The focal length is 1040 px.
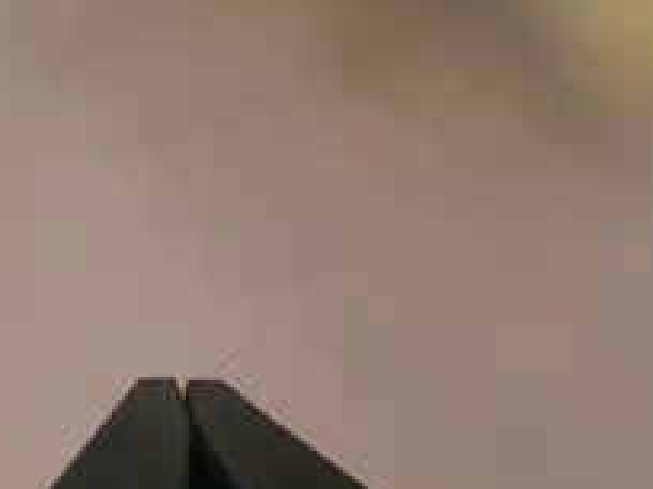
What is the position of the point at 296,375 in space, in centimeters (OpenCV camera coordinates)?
(-0.6, 2.5, 19.7)

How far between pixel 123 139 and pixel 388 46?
0.06 meters

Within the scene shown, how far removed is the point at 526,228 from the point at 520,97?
0.092ft

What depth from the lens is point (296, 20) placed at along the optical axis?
22.7 cm

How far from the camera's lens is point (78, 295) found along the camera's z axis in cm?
20.3

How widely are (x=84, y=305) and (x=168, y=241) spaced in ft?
0.07

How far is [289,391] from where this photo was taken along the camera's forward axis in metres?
0.20

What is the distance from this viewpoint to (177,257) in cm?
20.6

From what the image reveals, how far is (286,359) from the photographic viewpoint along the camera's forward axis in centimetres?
19.8

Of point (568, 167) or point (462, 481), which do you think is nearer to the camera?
point (462, 481)

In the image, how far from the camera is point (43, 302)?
202 millimetres

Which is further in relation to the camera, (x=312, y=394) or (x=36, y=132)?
(x=36, y=132)

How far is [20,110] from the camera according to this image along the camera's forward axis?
21.9 centimetres

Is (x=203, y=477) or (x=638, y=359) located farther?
(x=638, y=359)

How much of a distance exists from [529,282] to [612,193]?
2.4 centimetres

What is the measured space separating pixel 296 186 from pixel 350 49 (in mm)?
34

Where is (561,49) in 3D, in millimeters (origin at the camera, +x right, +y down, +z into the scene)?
(45, -39, 222)

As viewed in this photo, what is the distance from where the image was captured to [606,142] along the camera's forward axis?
215 mm

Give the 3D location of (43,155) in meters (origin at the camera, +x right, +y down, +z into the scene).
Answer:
(-0.060, -0.019, 0.215)

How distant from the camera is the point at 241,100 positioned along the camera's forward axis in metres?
0.22

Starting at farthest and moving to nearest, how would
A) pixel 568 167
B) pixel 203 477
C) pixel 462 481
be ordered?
pixel 568 167, pixel 462 481, pixel 203 477

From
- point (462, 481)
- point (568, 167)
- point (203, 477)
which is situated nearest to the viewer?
point (203, 477)

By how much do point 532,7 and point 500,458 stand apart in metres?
0.09
